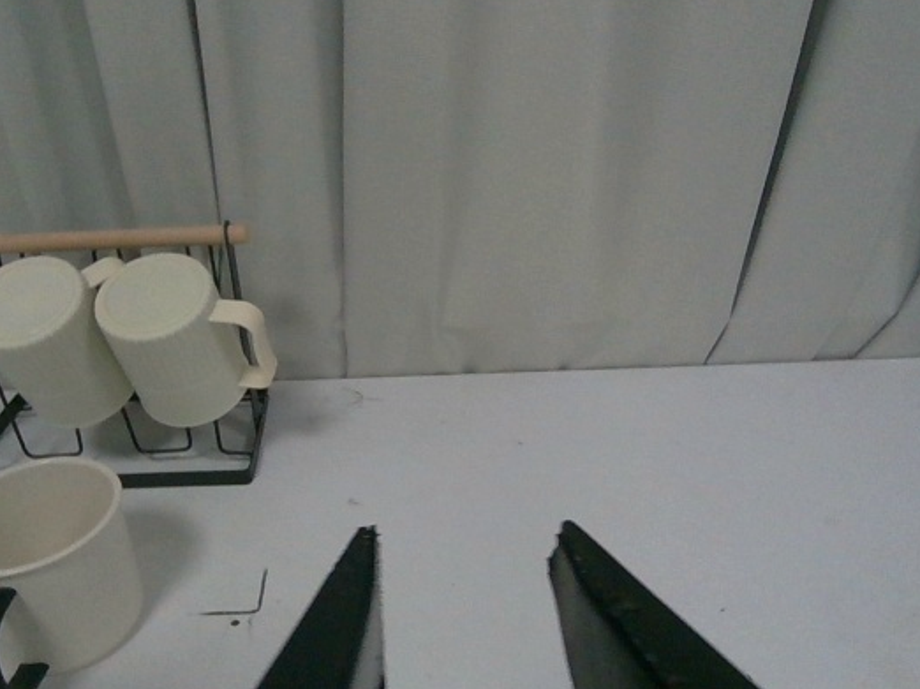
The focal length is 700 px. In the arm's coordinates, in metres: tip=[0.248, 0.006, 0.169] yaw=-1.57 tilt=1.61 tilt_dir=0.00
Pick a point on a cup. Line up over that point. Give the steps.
Cup: pixel (37, 538)
Where the gripper would land: below the image
Error right in the image: about -0.216 m
Error up in the image: about 0.244 m
Image right, in the arm's axes = (cos(yaw), sin(yaw)) = (cos(-1.57), sin(-1.57)) = (0.001, -1.000)
Image up, in the arm's axes = (-sin(yaw), cos(yaw)) = (1.000, 0.001)
Move = error right * image right + error up * image up = -0.216 * (0.001, -1.000) + 0.244 * (1.000, 0.001) = (0.244, 0.216) m
New position = tip + move = (0.248, 0.006) + (0.244, 0.216) = (0.492, 0.222) m
Length of the move = sqrt(0.244^2 + 0.216^2) = 0.326 m
Lined up to begin with (within 0.02 m)? 0.326 >= 0.02, so no
